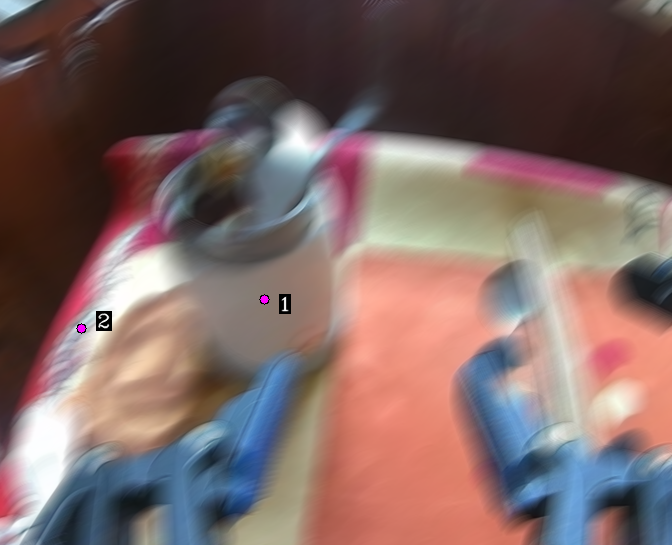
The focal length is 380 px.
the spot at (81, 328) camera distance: 10.7 inches
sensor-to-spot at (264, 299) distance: 7.0 inches
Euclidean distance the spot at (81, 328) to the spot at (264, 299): 8.4 inches
